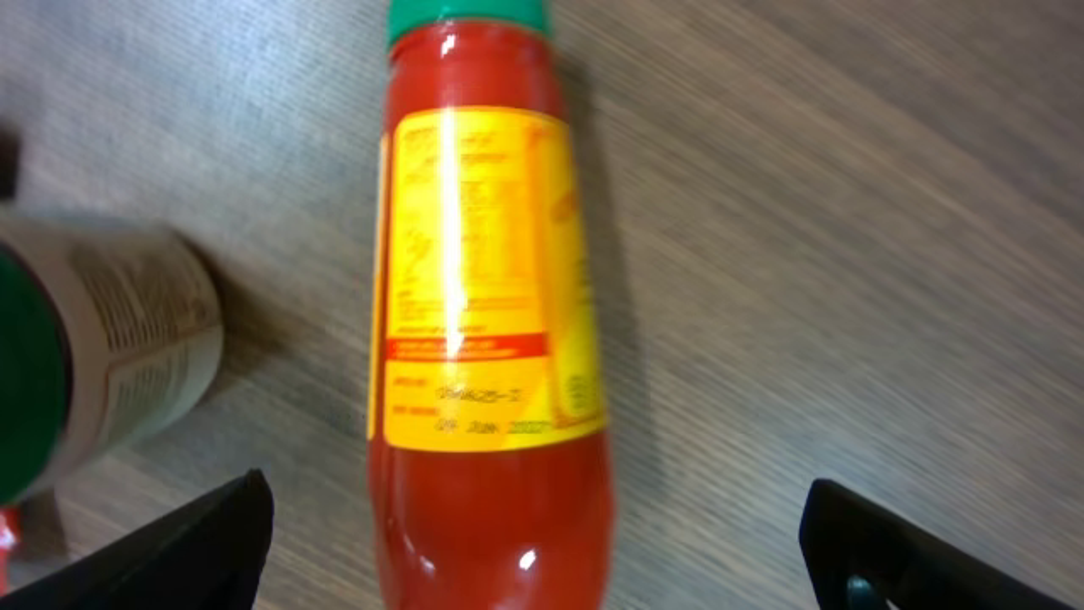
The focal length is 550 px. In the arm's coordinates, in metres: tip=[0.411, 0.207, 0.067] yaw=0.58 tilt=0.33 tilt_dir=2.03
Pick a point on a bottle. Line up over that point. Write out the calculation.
Bottle: pixel (492, 492)
Going straight down, the gripper lands at: (532, 462)
Gap right in the image ≈ -0.007 m
Gap up in the image ≈ -0.006 m
Image right, in the arm's axes = (cos(yaw), sin(yaw)) = (cos(0.58), sin(0.58)) = (0.836, 0.548)
Image up, in the arm's axes = (-sin(yaw), cos(yaw)) = (-0.548, 0.836)
Move = gap right * image right + gap up * image up = -0.007 * (0.836, 0.548) + (-0.006) * (-0.548, 0.836) = (-0.003, -0.009) m
Goal = tip + move = (0.411, 0.207) + (-0.003, -0.009) = (0.408, 0.198) m
Length of the move = sqrt((-0.003)^2 + (-0.009)^2) = 0.009 m
Lined up already (within 0.02 m)? 0.009 < 0.02, so yes
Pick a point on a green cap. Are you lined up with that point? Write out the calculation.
Green cap: pixel (31, 344)
Going straight down, the gripper lands at: (532, 462)
Gap right in the image ≈ -0.092 m
Gap up in the image ≈ 0.026 m
Image right, in the arm's axes = (cos(yaw), sin(yaw)) = (cos(0.58), sin(0.58)) = (0.836, 0.548)
Image up, in the arm's axes = (-sin(yaw), cos(yaw)) = (-0.548, 0.836)
Move = gap right * image right + gap up * image up = -0.092 * (0.836, 0.548) + 0.026 * (-0.548, 0.836) = (-0.091, -0.029) m
Goal = tip + move = (0.411, 0.207) + (-0.091, -0.029) = (0.320, 0.178) m
Length of the move = sqrt((-0.091)^2 + (-0.029)^2) = 0.096 m
Lined up (within 0.02 m)? 0.096 >= 0.02, so no
